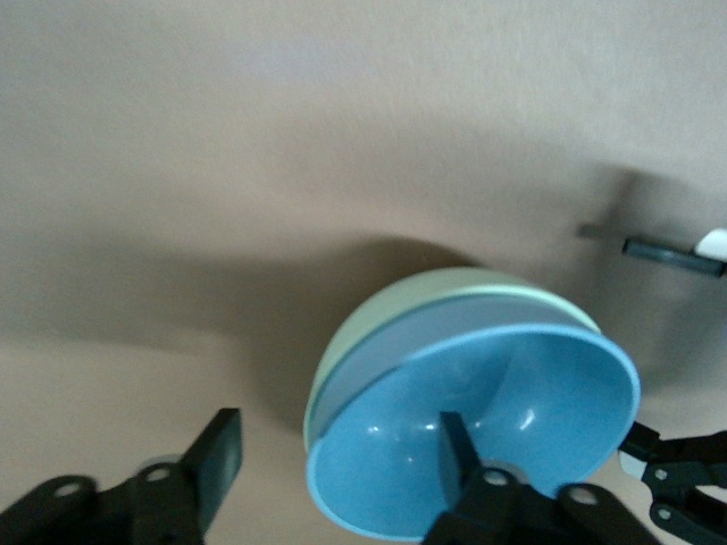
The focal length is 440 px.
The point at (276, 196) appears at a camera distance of nineteen centimetres.
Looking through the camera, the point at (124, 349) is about twenty-one centimetres away.
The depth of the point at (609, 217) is twenty-one centimetres.
